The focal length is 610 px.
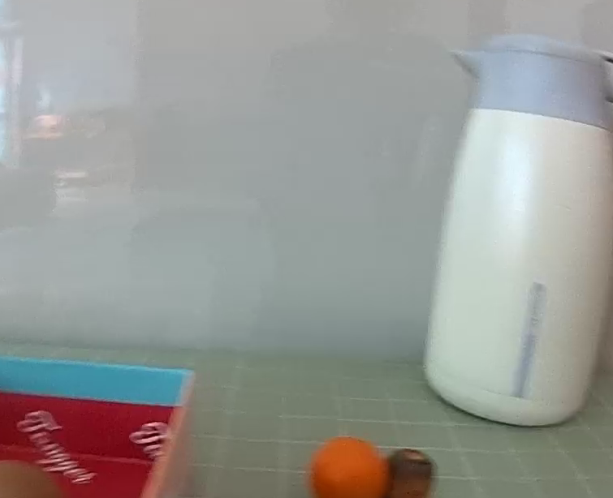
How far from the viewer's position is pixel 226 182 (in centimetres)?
49.3

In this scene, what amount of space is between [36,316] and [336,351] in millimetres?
270

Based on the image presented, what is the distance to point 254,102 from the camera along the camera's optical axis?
0.483 metres

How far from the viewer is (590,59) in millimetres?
361

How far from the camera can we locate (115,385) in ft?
0.988

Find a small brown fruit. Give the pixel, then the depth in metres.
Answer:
(411,479), 0.282 metres

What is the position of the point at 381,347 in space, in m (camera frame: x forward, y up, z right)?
(0.514, -0.083, 0.064)

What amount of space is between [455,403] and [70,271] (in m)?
0.336

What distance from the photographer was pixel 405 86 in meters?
0.480

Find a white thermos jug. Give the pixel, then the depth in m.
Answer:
(527,268), 0.370 m

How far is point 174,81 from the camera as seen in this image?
1.572 feet

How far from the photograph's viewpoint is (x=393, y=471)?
0.937 feet

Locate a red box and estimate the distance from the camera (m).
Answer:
[166, 471], 0.216 m

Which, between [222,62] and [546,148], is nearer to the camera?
[546,148]

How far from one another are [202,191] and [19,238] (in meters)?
0.170

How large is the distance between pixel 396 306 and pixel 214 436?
217mm

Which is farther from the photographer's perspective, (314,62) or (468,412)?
(314,62)

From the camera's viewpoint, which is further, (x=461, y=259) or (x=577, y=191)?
(x=461, y=259)

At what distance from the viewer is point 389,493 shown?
28.3 cm

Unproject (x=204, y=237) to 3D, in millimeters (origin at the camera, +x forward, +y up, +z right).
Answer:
(500, 11, -84)
